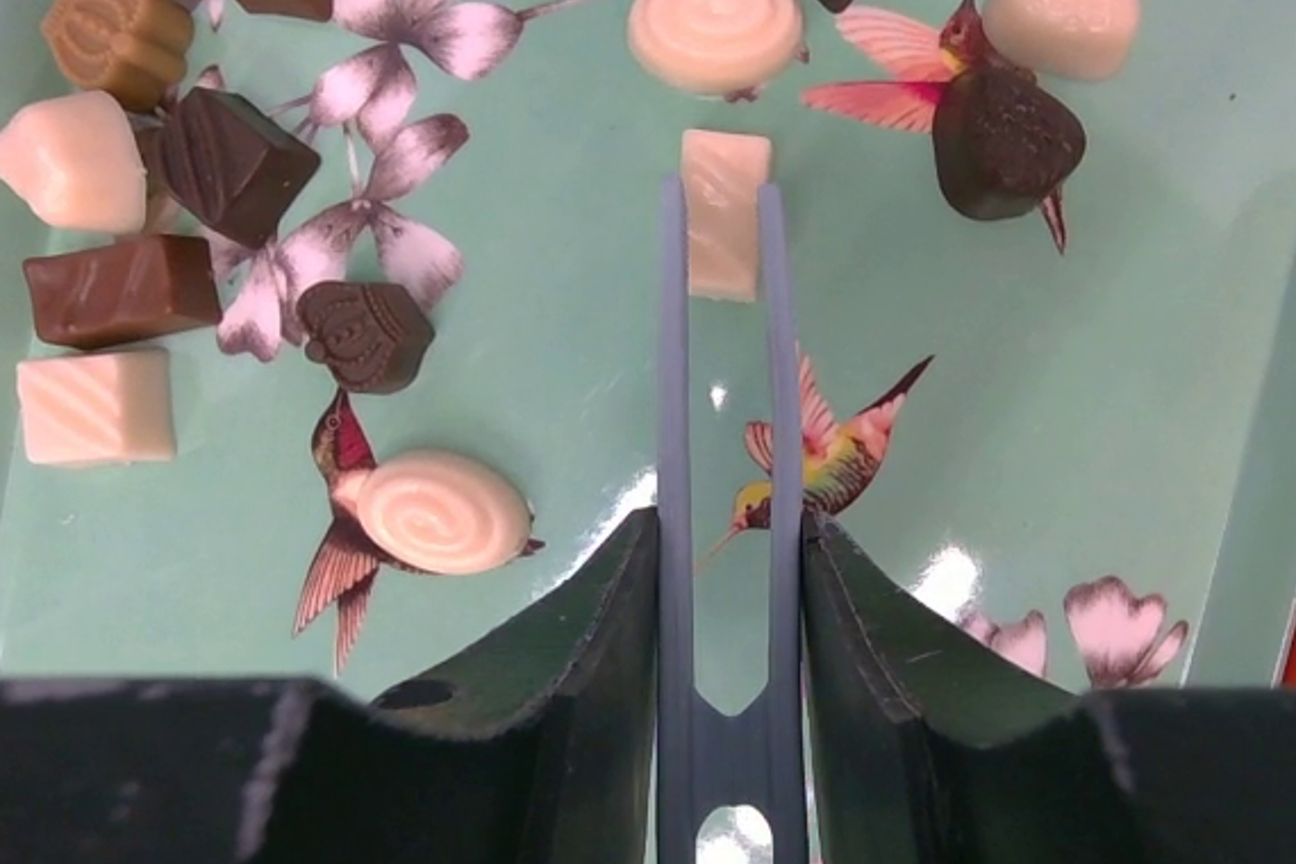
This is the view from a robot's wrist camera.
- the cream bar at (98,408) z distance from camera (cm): 19
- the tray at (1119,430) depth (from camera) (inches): 8
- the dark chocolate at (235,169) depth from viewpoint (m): 0.19
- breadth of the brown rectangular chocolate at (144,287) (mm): 21
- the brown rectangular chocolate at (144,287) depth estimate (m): 0.19
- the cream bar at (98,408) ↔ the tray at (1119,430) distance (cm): 23
